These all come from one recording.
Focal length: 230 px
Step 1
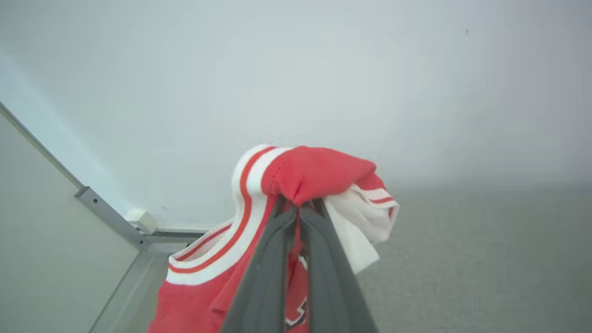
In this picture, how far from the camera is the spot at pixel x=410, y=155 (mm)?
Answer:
515 millimetres
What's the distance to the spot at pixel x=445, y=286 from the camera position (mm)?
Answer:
260 millimetres
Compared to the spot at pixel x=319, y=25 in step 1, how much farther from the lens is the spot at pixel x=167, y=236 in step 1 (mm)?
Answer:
487 millimetres
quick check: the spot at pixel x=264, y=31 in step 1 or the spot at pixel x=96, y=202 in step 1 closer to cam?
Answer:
The spot at pixel x=264, y=31 in step 1
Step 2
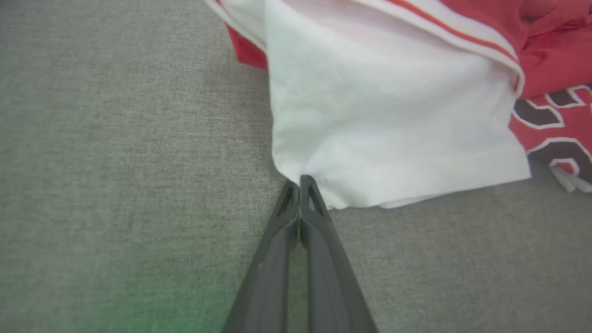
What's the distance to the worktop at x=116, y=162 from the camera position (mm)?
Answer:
91 millimetres
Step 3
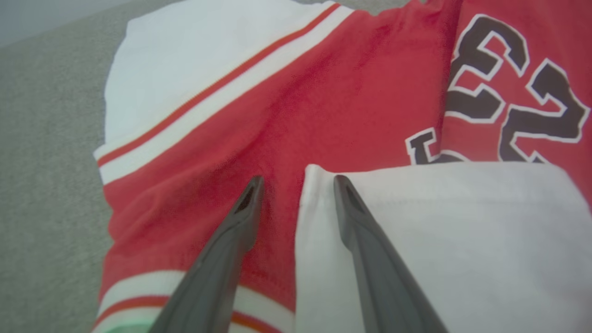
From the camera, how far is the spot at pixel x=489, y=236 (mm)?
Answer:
97 millimetres
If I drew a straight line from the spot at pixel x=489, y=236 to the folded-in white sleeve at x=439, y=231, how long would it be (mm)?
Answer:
23 millimetres
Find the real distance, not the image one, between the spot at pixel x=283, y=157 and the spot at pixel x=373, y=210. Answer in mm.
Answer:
50 millimetres
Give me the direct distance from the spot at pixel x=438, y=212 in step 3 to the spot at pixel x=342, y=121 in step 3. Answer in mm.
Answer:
66 millimetres
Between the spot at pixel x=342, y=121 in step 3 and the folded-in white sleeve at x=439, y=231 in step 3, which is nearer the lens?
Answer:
The folded-in white sleeve at x=439, y=231 in step 3
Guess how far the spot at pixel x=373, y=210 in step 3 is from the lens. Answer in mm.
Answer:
103 millimetres
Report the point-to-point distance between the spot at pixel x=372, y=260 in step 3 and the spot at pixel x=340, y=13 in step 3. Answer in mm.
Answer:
140 millimetres
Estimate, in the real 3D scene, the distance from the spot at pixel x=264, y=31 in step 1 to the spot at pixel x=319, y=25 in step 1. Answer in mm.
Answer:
96 millimetres
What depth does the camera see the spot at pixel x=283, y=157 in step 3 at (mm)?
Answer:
115 millimetres
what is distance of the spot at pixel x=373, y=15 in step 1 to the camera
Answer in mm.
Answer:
347 millimetres
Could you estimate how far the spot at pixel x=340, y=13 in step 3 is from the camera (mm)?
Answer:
133 millimetres
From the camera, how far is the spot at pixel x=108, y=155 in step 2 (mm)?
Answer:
92 millimetres
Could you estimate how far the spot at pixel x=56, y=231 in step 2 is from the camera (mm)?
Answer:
78 millimetres
